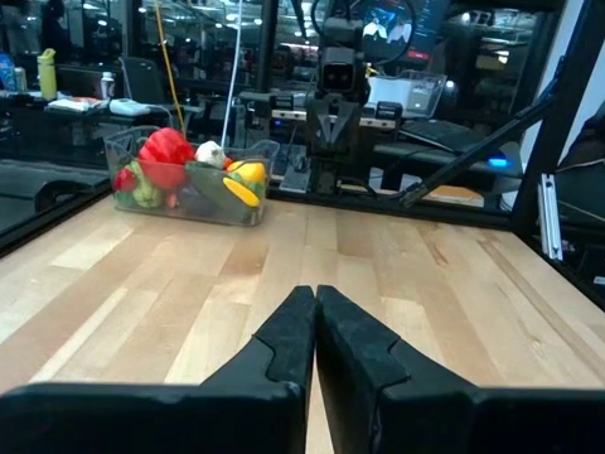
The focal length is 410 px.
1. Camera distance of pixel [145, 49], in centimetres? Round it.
approx. 312cm
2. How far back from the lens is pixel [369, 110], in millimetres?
approx. 577mm
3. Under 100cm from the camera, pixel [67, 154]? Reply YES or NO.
NO
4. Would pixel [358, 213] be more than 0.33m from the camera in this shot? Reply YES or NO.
YES
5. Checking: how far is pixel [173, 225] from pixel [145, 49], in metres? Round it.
approx. 3.07m
